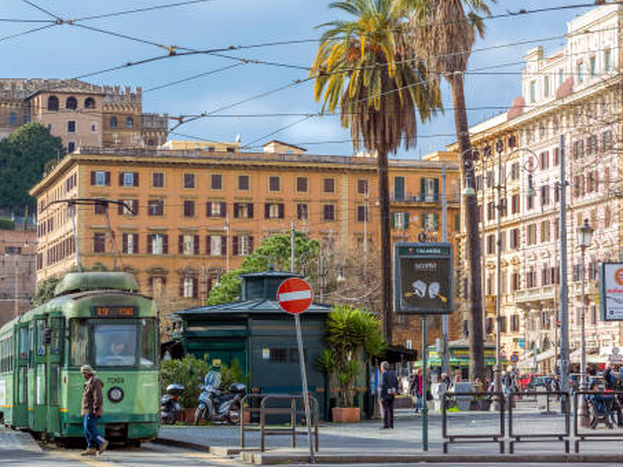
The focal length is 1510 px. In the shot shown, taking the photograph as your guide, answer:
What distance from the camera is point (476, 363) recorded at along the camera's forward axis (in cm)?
4336

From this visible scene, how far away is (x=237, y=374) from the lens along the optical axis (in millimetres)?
36142

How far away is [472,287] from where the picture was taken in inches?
1693

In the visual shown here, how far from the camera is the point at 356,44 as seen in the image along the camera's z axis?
4416 cm

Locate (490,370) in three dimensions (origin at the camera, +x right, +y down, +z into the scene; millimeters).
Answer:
(8846, 6771, 74840)

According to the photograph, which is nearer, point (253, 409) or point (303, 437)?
point (253, 409)

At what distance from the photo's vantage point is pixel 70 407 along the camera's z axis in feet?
82.3

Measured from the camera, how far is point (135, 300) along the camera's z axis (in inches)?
1002

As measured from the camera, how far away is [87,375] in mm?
23324

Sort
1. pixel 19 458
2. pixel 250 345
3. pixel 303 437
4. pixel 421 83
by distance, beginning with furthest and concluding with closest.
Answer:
pixel 421 83
pixel 250 345
pixel 303 437
pixel 19 458

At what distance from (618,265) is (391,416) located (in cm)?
857

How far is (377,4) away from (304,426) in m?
16.4

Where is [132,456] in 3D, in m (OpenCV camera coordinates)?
(-2.81, 3.51, 23.78)

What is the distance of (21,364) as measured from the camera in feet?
98.0

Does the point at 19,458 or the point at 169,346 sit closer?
the point at 19,458

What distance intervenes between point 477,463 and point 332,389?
15215mm

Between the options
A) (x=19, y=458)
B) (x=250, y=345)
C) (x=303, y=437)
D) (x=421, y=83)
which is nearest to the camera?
(x=19, y=458)

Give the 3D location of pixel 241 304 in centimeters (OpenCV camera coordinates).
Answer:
(-174, 176, 3751)

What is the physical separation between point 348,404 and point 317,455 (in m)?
15.7

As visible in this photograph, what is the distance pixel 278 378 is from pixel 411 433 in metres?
6.00

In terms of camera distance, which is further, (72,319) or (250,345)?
(250,345)

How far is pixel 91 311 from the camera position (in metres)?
25.2

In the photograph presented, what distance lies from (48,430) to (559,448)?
344 inches
